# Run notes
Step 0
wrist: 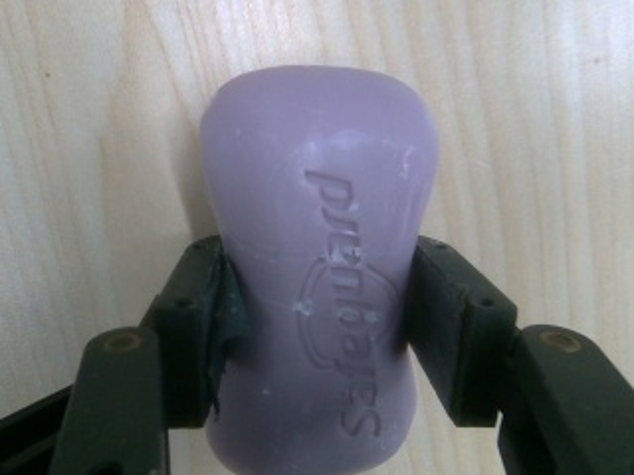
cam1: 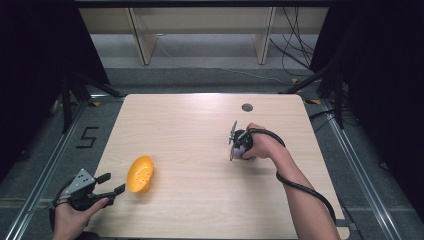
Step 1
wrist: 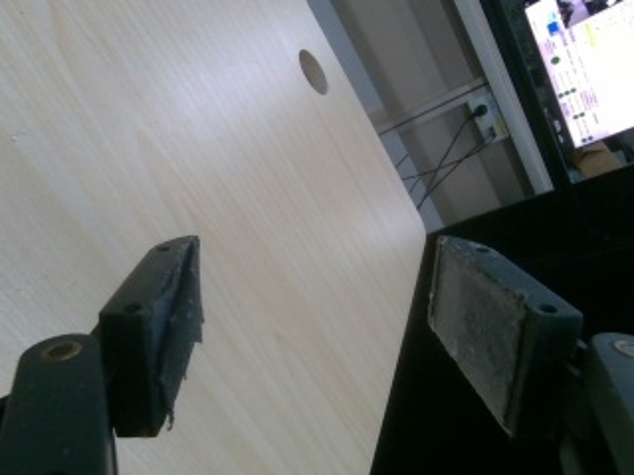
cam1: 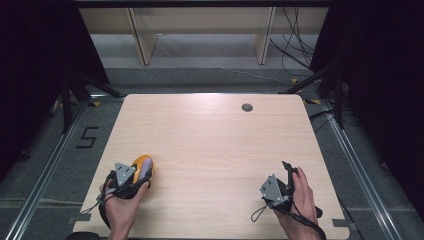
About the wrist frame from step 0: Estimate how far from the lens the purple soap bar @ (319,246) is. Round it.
8 centimeters

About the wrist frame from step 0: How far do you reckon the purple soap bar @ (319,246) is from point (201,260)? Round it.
2 centimeters

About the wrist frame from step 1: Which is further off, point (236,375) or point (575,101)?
Point (575,101)

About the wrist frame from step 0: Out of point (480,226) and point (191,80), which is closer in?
Point (191,80)

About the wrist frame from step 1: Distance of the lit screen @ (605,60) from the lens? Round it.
188 centimeters

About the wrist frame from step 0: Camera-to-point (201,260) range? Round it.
8 centimeters

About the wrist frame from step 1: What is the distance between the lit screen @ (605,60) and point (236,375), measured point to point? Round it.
220 centimeters

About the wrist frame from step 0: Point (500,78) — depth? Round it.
13 centimeters

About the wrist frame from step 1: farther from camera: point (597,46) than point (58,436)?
Yes

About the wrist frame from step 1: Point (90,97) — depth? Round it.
21 centimeters

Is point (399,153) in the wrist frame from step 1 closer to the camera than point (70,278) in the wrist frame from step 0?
No

